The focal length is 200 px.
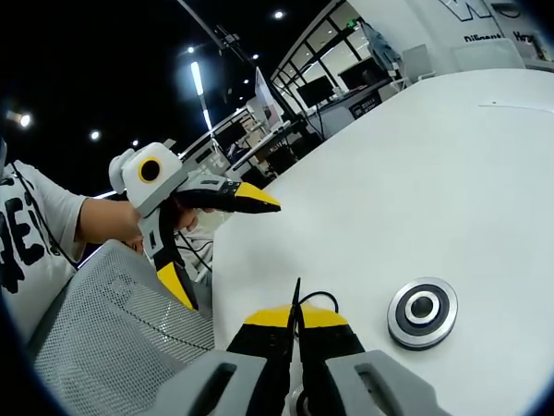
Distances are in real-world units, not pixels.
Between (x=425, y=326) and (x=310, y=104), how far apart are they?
2560mm

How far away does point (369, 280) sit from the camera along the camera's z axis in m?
0.13

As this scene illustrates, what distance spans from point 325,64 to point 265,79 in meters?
3.48

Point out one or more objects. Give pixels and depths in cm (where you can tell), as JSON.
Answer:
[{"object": "wheel", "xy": [423, 312], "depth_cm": 6.9}, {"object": "ring", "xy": [403, 314]}]

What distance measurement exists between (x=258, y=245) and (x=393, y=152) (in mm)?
267

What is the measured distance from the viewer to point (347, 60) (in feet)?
8.33

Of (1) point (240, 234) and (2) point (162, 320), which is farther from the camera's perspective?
(1) point (240, 234)

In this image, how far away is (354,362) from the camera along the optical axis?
46mm

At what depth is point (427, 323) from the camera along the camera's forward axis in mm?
63

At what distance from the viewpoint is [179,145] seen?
4.37 metres

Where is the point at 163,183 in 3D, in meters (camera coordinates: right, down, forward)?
(-0.122, -0.027, 0.184)

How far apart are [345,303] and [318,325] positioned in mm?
65

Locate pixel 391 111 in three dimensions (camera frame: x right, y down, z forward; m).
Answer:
(0.334, -0.292, 0.455)

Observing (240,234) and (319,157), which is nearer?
(240,234)

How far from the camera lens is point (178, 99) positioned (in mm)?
2964

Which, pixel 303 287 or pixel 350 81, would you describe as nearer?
pixel 303 287

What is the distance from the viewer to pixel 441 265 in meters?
0.10

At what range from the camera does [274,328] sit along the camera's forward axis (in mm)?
76
